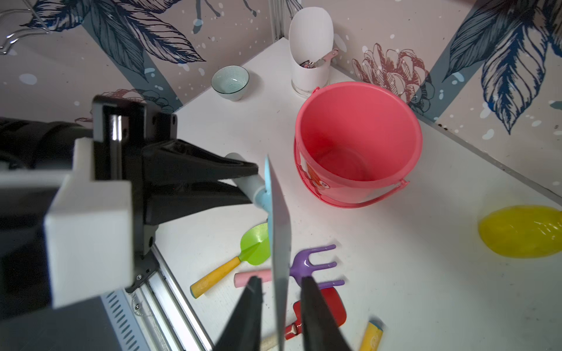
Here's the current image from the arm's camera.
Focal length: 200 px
(1) What's the distance from my viewpoint to the spot at pixel (164, 17) in centimetres? Format: JSON
Solution: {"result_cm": 52.2}
(2) What distance is the spot at pixel (323, 126) from the camera at in centimetres? Format: JSON
Solution: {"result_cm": 43.9}
(3) Give the depth of the spot at pixel (256, 27) relative to the camera. (in centimetres) Format: JSON
Solution: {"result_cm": 72.8}
(4) Tell me how far into the scene the spot at pixel (409, 161) sits, measured from the camera. (in centimetres) Format: JSON
Solution: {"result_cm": 30.9}
(5) please estimate depth for the spot at pixel (465, 199)
(in centimetres) Format: JSON
Solution: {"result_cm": 45.6}
(6) camera to the spot at pixel (476, 32) distance pls
(in centimetres) Format: JSON
Solution: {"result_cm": 41.8}
(7) Range to the spot at pixel (495, 53) in centimetres? Format: JSON
Solution: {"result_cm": 41.7}
